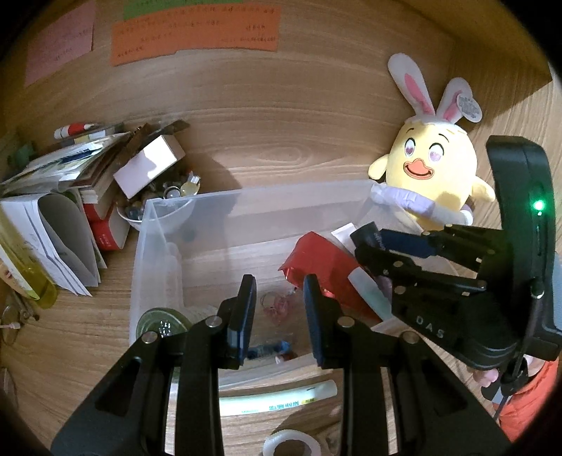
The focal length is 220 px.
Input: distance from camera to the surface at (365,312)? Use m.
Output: 0.187 m.
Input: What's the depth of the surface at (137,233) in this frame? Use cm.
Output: 24.0 cm.
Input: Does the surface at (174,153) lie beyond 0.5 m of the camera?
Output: No.
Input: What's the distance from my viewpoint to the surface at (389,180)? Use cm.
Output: 30.2 cm.
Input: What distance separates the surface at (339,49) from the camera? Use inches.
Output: 8.1 in.
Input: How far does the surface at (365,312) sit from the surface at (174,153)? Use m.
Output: 0.250 m.
